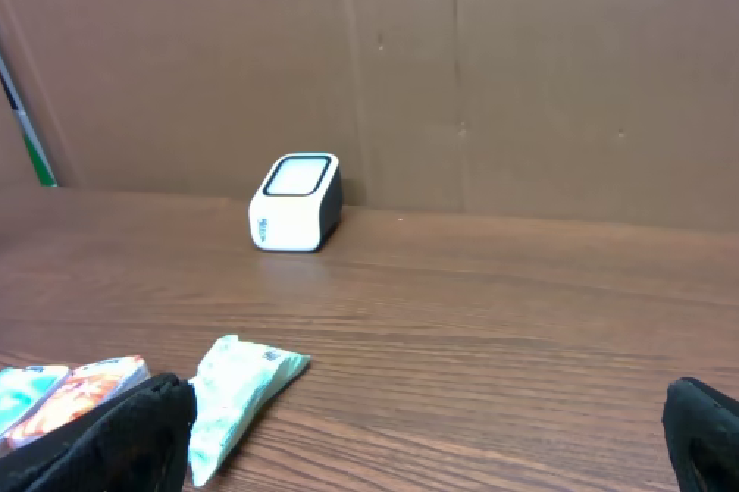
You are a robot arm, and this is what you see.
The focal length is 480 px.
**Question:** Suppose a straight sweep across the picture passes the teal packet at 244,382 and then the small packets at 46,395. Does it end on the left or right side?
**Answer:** left

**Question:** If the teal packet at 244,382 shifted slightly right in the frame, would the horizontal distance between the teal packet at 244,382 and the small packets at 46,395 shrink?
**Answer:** no

